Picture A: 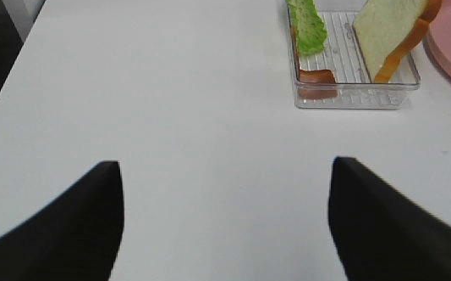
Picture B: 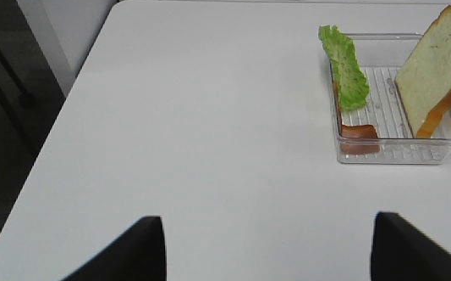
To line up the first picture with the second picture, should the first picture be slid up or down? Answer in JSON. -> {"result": "down"}
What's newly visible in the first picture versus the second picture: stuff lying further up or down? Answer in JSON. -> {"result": "down"}
